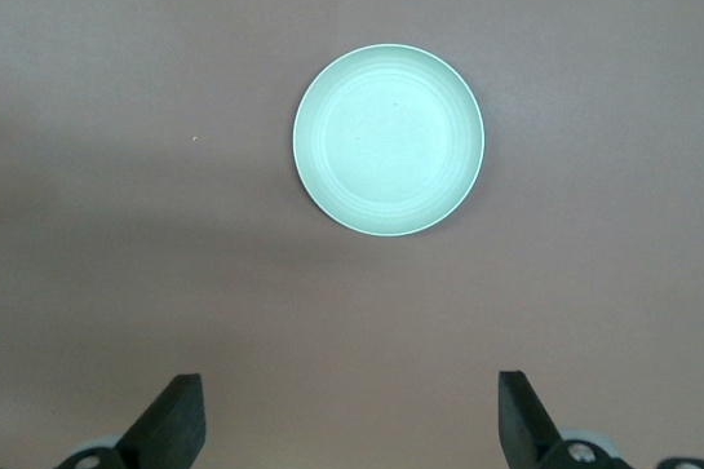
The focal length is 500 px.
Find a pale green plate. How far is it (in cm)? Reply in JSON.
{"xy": [388, 138], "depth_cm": 60.8}
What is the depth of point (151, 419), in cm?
12.1
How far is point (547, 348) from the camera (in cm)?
64.9
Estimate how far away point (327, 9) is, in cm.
59.1
